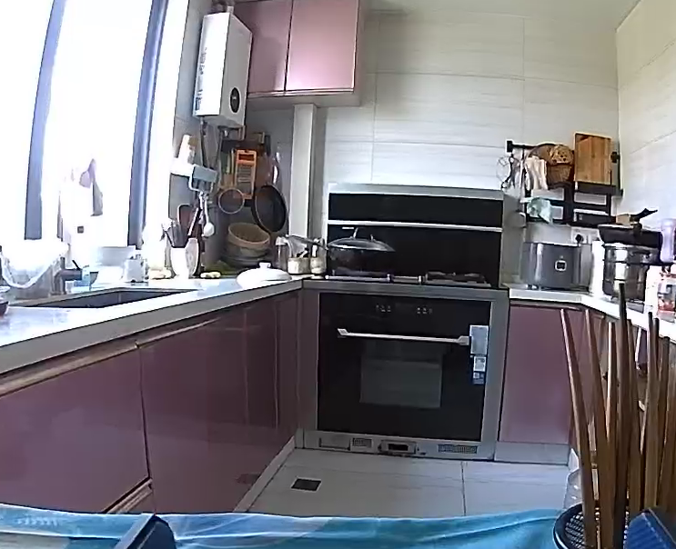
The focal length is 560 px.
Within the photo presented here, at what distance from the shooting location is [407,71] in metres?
2.968

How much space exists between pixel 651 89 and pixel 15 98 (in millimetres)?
2581

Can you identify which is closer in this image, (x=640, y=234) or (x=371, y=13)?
(x=640, y=234)

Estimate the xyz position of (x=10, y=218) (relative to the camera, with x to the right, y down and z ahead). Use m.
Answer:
(-1.063, -0.216, 1.593)

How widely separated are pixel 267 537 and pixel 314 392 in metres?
2.174

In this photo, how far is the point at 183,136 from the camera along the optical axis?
96.83 inches

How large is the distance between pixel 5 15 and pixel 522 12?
2.507 meters

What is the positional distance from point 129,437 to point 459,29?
2.733 meters

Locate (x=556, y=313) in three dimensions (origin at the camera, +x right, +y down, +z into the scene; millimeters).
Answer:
(950, 154, 2318)

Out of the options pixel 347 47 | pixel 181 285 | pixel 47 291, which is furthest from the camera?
pixel 347 47

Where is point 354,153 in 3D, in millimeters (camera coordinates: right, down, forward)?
(81, -669, 3036)

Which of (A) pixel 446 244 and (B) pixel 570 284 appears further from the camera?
(A) pixel 446 244

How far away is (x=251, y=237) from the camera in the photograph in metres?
2.923

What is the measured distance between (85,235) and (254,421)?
895mm

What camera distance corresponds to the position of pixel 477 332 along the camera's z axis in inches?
93.60

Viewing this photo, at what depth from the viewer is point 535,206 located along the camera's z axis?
2792 millimetres

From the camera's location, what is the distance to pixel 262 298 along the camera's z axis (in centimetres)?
205.7

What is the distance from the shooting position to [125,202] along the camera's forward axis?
7.843ft

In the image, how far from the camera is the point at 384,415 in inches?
98.28

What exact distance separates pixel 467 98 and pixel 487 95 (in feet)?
0.364

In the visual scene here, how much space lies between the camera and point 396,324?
2456 millimetres

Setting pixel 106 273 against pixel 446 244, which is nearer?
pixel 106 273

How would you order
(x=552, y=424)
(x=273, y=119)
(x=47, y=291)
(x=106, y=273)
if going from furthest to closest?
(x=273, y=119) → (x=552, y=424) → (x=106, y=273) → (x=47, y=291)
